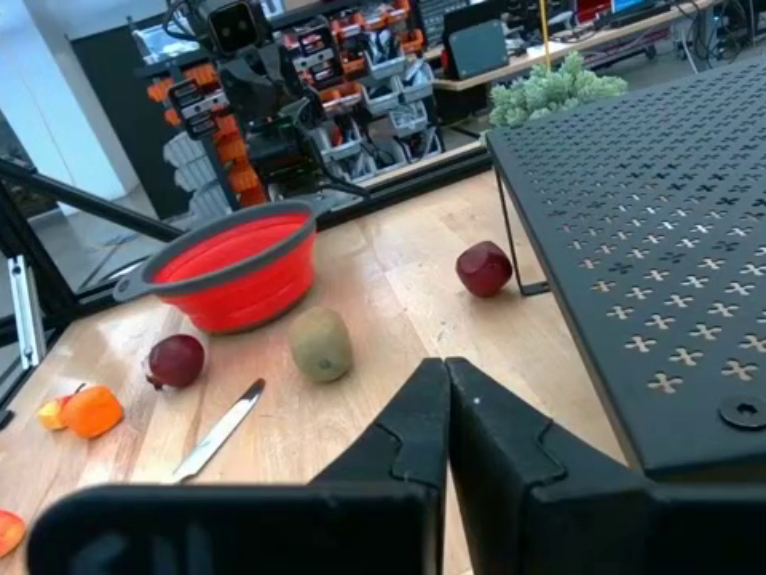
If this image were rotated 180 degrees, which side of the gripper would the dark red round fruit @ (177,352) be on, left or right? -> right
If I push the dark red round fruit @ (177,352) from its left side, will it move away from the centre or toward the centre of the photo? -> toward the centre
